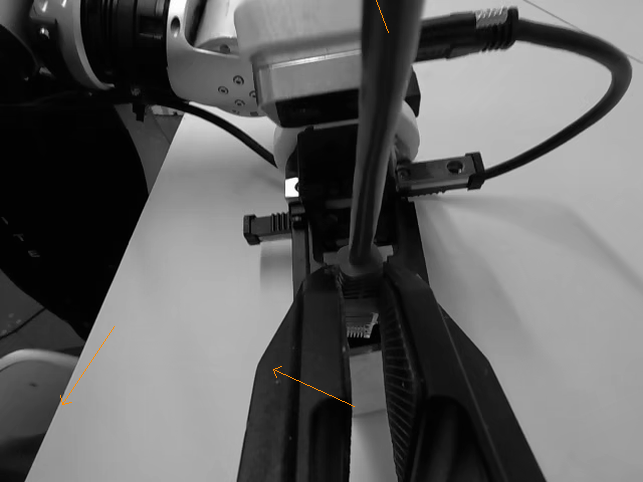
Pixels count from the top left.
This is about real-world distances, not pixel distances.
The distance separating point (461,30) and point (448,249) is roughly 12.6 centimeters.
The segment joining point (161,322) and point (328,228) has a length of 11.0 centimeters.
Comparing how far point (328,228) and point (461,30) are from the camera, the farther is point (328,228).
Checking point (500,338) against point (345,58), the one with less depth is point (345,58).
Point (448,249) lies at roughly 20.9 centimeters from the camera.
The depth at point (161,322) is 20.0 centimeters.
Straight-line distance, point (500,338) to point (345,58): 14.3 centimeters.
